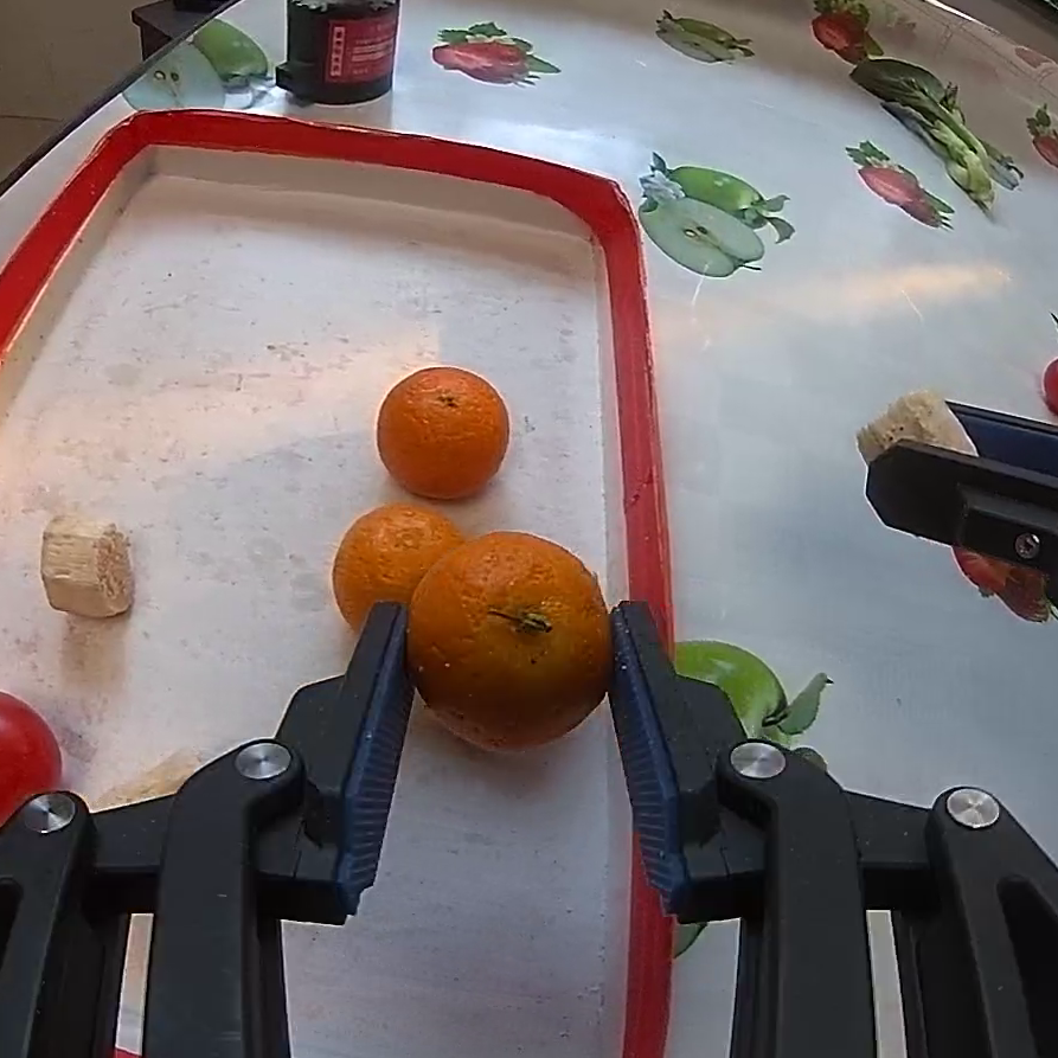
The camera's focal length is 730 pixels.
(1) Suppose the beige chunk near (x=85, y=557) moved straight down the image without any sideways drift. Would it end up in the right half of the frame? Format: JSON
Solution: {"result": "no"}
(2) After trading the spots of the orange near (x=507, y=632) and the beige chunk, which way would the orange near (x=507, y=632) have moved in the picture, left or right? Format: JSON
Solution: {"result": "left"}
